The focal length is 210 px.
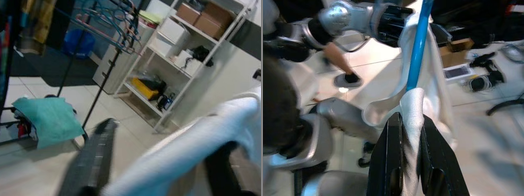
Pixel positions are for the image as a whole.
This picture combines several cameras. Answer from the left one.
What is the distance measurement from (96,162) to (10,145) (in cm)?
114.6

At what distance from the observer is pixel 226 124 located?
0.075 metres

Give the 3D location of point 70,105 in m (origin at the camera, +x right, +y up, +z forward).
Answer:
(-0.337, -0.045, 1.208)

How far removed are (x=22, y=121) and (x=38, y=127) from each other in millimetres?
93

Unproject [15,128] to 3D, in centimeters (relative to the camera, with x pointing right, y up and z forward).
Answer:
(-56.8, -15.2, 106.8)

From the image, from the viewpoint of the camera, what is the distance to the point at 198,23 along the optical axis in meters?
1.637

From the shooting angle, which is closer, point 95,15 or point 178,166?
point 178,166

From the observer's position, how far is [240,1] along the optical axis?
1454 mm

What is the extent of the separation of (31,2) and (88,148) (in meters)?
0.737

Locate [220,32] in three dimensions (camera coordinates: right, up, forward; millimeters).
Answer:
(713, 523, 1612)

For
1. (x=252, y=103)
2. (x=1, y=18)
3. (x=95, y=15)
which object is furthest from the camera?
(x=95, y=15)

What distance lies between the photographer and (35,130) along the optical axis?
966mm

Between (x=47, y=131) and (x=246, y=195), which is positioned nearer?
(x=246, y=195)

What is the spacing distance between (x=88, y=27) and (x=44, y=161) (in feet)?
2.272

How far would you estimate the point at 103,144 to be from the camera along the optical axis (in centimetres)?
8.0

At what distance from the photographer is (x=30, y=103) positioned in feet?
3.396

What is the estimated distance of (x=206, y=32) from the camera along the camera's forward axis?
5.313ft

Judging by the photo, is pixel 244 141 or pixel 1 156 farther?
pixel 1 156

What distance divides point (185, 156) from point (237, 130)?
2.4 cm

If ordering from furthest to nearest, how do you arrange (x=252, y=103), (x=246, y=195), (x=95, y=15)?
1. (x=95, y=15)
2. (x=252, y=103)
3. (x=246, y=195)

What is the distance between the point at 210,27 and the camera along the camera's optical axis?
5.241 feet

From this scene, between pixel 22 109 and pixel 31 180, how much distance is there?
326mm

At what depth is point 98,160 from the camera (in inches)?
2.91
